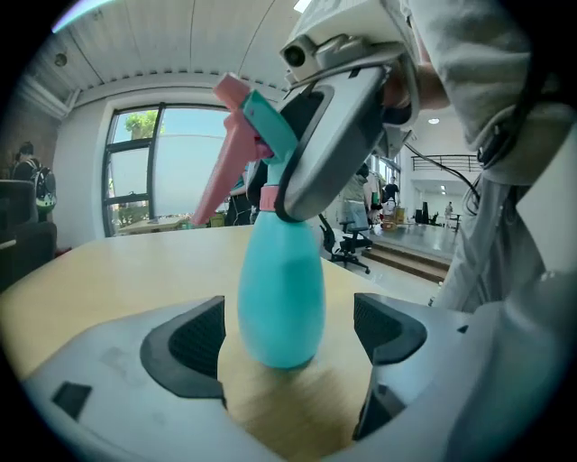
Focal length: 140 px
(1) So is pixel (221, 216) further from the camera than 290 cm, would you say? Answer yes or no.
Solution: no
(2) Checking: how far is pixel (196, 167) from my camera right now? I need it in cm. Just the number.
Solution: 178.0
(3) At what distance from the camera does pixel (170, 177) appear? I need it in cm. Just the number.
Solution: 160.6
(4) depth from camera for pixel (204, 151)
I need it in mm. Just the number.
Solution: 1785
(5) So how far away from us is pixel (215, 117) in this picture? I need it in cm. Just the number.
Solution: 172.5
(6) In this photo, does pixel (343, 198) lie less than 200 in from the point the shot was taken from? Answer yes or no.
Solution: yes
